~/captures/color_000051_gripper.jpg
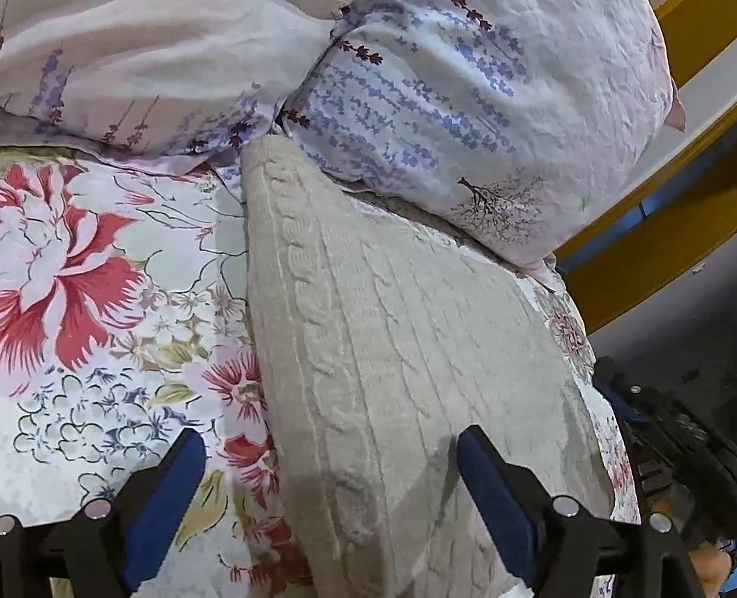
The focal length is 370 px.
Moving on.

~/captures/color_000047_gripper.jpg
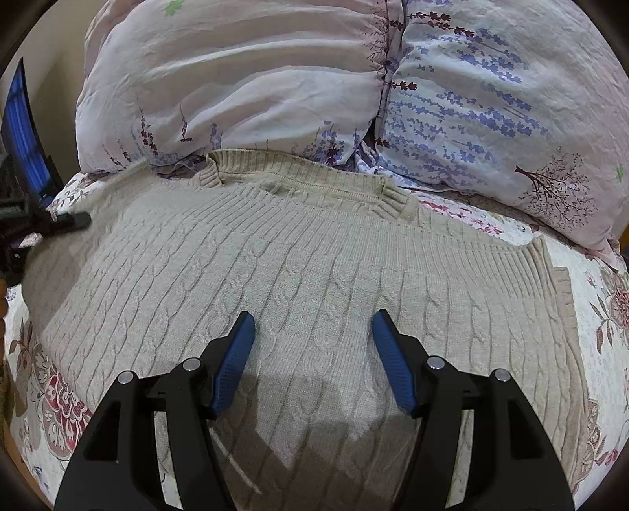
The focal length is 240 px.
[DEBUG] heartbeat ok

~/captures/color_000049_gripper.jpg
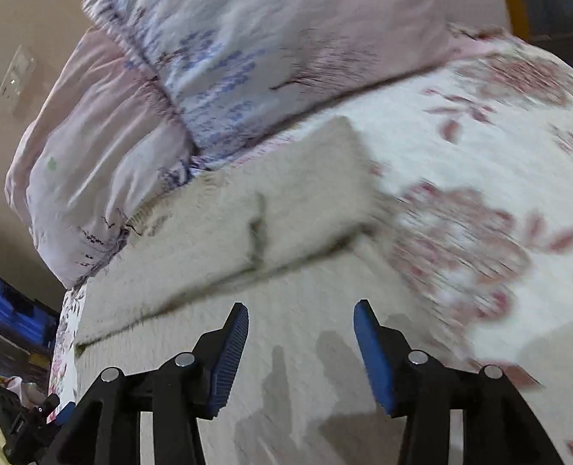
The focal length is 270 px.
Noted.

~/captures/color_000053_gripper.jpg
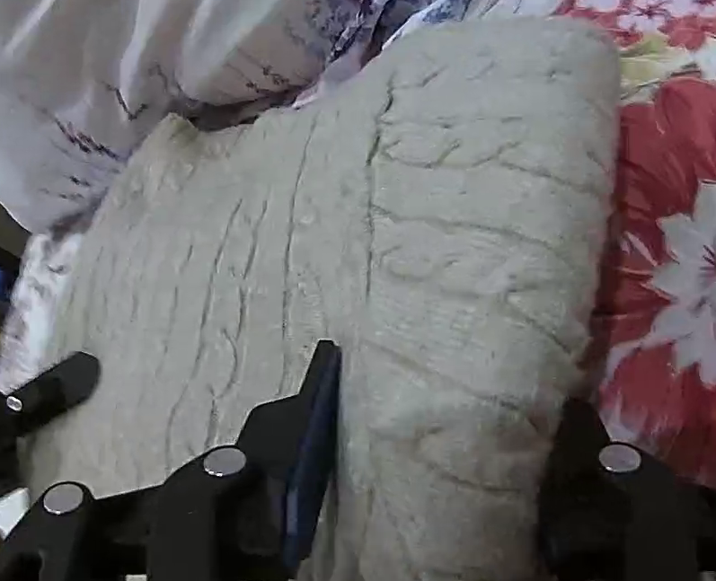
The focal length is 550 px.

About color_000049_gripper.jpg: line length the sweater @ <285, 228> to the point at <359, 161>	3.1 inches
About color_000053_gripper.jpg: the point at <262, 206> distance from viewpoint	7.1 inches
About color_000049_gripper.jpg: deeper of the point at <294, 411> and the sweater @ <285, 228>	The sweater @ <285, 228>
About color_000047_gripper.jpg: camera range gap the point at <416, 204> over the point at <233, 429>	4.4 inches
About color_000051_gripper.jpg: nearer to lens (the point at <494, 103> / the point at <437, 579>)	The point at <437, 579>
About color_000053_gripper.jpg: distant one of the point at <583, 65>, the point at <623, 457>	The point at <583, 65>
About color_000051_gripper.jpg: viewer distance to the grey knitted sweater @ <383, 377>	5.1 inches
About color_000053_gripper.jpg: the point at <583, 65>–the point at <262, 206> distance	4.3 inches
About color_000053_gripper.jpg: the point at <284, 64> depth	9.6 inches
